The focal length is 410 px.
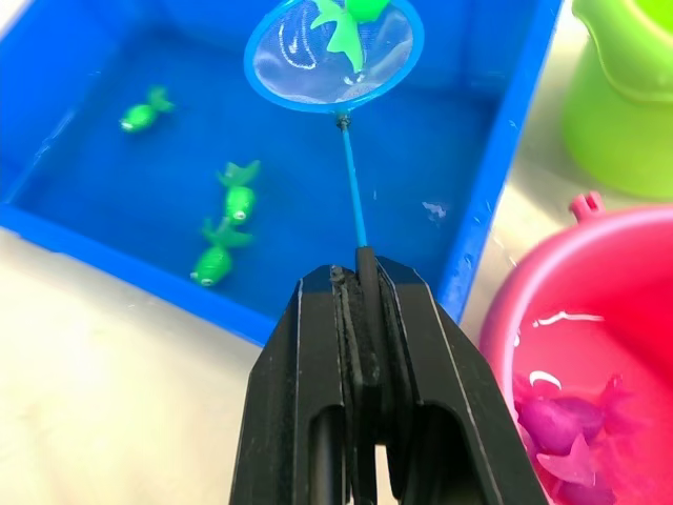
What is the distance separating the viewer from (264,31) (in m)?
0.179

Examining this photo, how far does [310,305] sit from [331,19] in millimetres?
150

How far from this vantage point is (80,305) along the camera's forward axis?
0.242 m

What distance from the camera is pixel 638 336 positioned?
17.7 centimetres

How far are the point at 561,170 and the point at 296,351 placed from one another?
21.2cm

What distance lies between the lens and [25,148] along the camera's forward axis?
254mm

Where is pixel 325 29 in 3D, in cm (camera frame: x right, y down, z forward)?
(-0.5, -9.3, 17.3)

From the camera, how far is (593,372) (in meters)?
0.178

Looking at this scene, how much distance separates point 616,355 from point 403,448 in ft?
0.544

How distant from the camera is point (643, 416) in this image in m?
0.169

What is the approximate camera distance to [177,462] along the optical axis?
0.655ft

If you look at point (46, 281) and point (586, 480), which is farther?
point (46, 281)

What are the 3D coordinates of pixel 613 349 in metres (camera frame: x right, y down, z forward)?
(0.123, 0.045, 0.181)

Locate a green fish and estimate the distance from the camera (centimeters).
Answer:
(339, 23), 17.3 centimeters

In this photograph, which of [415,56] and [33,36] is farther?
[33,36]

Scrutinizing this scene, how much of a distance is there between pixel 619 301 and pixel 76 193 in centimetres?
29.8

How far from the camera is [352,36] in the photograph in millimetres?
172
